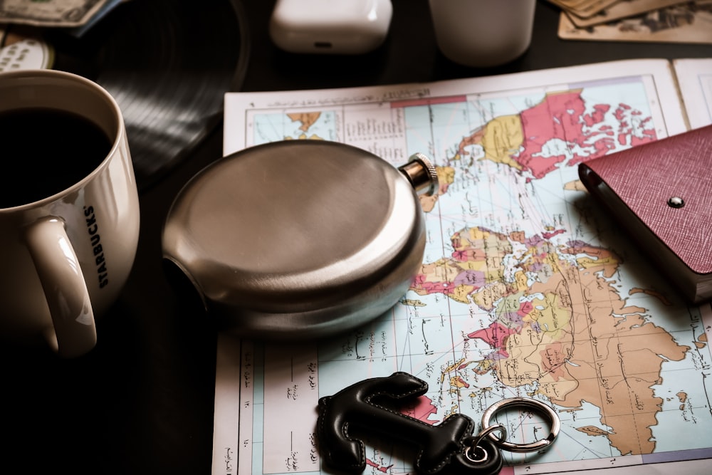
1. In this photo, does the metal key ring lie less than 20 cm from the point the shot was taken from? Write 1 for yes and 0 for no.
0
2. How much distance separates the camera from the stainless steel hip flask? Roughly is fine.
43 cm.
3. depth from camera for the mug handle
Roughly is fine.
37 cm.
4. How far back from the lens is the spot at <213, 25>? Roughly is fine.
57 cm.
5. What's the depth of the spot at <65, 329> in this frame? Roughly is fine.
38 cm.
